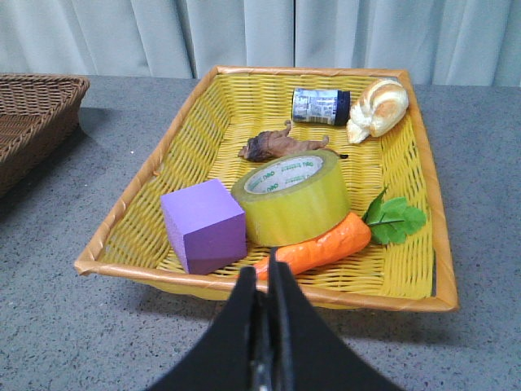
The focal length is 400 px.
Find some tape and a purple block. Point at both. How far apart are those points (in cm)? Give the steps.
Tape: at (294, 197), depth ≈ 34.1 cm
Purple block: at (205, 220), depth ≈ 33.3 cm
Gap across the image ≈ 7.7 cm
Depth gap = 34.1 - 33.3 = 0.8 cm
Total distance = √(gap across the image² + depth gap²) = √(7.7² + 0.8²) = 7.7 cm
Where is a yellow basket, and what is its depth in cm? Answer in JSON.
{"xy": [238, 102], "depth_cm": 60.4}
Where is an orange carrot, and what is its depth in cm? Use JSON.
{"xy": [350, 236], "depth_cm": 35.9}
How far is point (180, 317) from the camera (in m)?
0.352
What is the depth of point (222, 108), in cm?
58.8
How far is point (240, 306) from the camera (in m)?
0.088
